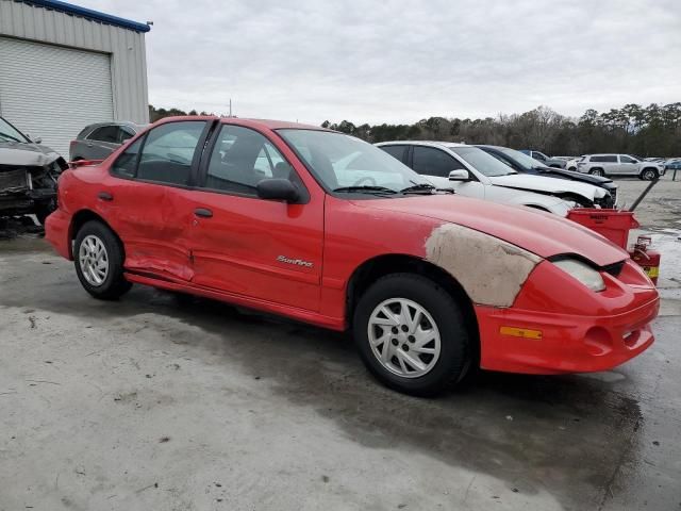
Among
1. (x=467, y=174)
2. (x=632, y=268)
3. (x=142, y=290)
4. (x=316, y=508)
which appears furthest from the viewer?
(x=467, y=174)

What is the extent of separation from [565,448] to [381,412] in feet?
3.01

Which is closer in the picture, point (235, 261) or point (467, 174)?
point (235, 261)

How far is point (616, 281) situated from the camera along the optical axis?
299cm

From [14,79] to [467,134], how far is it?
60.9m

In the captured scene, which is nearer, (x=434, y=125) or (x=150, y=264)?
(x=150, y=264)

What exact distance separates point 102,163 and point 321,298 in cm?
260

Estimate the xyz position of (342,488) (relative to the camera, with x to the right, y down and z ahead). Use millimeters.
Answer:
(7, 965, 2307)

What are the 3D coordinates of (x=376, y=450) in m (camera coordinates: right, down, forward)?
(0.17, 0.91, 2.59)

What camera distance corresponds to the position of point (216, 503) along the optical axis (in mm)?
2184

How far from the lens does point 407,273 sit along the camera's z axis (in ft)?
10.3

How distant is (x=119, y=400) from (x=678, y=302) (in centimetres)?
500

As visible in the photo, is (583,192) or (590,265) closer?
(590,265)

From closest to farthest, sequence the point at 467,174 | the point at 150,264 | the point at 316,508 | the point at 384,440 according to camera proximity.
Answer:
1. the point at 316,508
2. the point at 384,440
3. the point at 150,264
4. the point at 467,174

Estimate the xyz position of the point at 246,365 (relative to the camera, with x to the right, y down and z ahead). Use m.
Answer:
(-0.60, 0.70, 3.53)

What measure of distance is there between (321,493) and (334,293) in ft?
4.34

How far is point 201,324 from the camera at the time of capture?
14.1 ft

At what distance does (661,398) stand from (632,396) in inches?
6.1

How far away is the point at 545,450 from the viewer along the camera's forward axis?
266 cm

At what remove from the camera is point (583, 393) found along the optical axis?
11.0 ft

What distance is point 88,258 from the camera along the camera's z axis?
4750 mm

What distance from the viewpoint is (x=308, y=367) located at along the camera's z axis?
3.55 m

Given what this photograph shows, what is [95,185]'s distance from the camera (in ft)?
15.2
